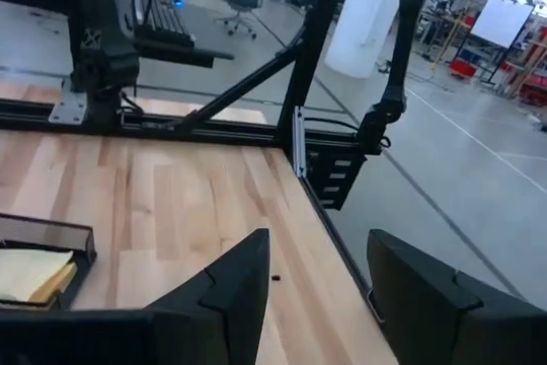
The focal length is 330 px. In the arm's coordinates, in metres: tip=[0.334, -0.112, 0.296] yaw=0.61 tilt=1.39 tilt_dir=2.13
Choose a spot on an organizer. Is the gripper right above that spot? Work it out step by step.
Organizer: pixel (25, 266)
Spot straight below the gripper: below the picture
Error right in the picture ≈ -0.242 m
Error up in the picture ≈ 0.180 m
Picture right, in the arm's axes = (cos(yaw), sin(yaw)) = (cos(0.61), sin(0.61)) = (0.820, 0.573)
Picture up, in the arm's axes = (-sin(yaw), cos(yaw)) = (-0.573, 0.820)
Move = error right * picture right + error up * picture up = -0.242 * (0.820, 0.573) + 0.180 * (-0.573, 0.820) = (-0.302, 0.009) m
Target = tip + move = (0.334, -0.112) + (-0.302, 0.009) = (0.032, -0.103) m
Length of the move = sqrt((-0.302)^2 + 0.009^2) = 0.302 m
Lined up (within 0.02 m)? 0.302 >= 0.02, so no
